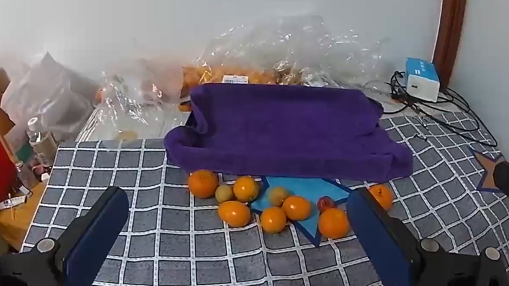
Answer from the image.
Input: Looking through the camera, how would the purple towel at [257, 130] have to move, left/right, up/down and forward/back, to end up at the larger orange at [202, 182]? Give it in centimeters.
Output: Left 8 centimeters, down 6 centimeters, back 12 centimeters
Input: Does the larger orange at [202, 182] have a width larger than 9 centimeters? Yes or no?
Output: No
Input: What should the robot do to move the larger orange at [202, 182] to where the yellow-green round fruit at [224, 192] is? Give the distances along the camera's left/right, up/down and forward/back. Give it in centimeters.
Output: Right 3 centimeters, down 1 centimeter, back 0 centimeters
